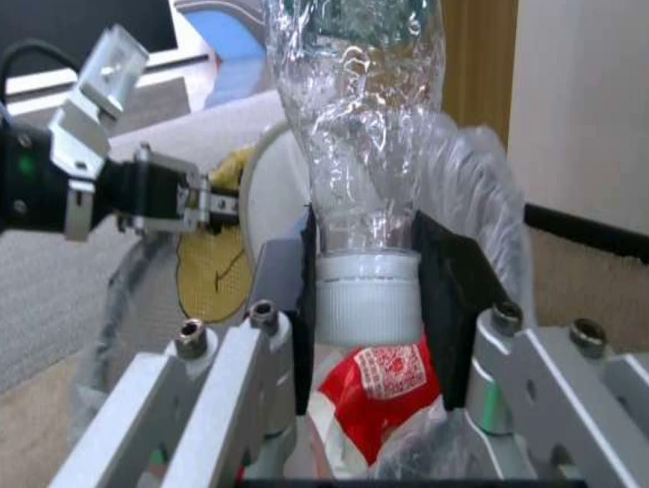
depth to the spot at pixel (560, 51) ... 0.85 m
distance camera to the spot at pixel (55, 360) ... 0.87 m
the spot at pixel (602, 250) camera depth ... 0.85 m
depth diff the spot at pixel (594, 181) - the spot at pixel (0, 463) ... 0.19 m
